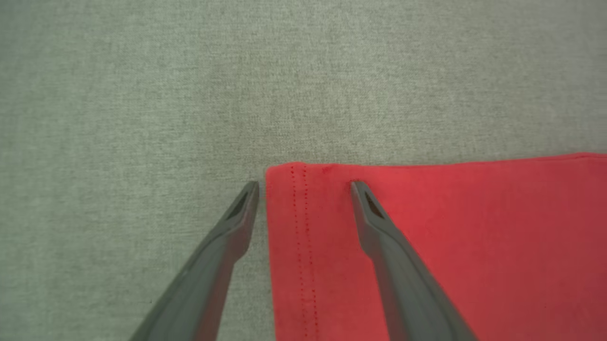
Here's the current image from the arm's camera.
So how far away from us is point (402, 101) in this picture?
a: 10.9 cm b: 5.4 cm c: 7.7 cm d: 3.8 cm
a
Let me know whether point (415, 66) is farther from the camera than 8 cm.
a: Yes b: No
a
What's the spatial distance between point (317, 273) and point (415, 66)?
a: 22.4 cm b: 10.7 cm c: 2.4 cm d: 5.1 cm
b
Depth check: is point (554, 30) in front of point (135, 248) from the camera's point of view?
a: Yes b: No
b
Judging from the image, how far is point (135, 248) from point (402, 101)?
a: 7.3 cm b: 13.5 cm
b
need distance point (293, 84) to point (298, 12)
a: 5.6 cm b: 4.0 cm c: 11.0 cm d: 7.9 cm
b
I'd like the distance from the camera to point (298, 12).
a: 36.2 cm b: 64.4 cm c: 20.4 cm d: 11.5 cm
d
How far does the camera sit from point (317, 273)?
a: 5.5 cm b: 9.5 cm
b
